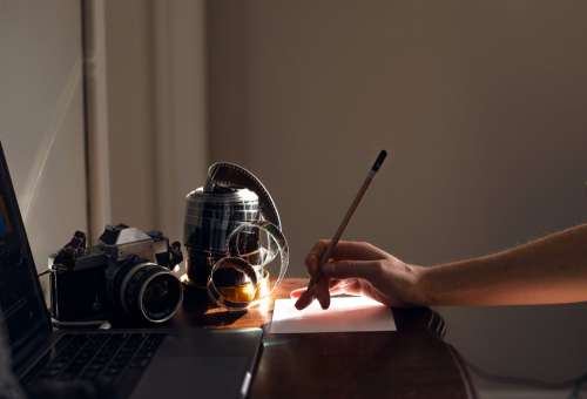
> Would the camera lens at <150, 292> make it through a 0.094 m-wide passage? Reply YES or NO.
YES.
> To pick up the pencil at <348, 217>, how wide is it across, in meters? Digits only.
0.008
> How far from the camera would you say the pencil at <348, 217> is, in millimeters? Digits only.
1102
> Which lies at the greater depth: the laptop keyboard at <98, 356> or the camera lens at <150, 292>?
camera lens
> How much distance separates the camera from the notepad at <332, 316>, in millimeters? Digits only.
1089
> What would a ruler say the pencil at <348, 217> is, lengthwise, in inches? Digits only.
7.0
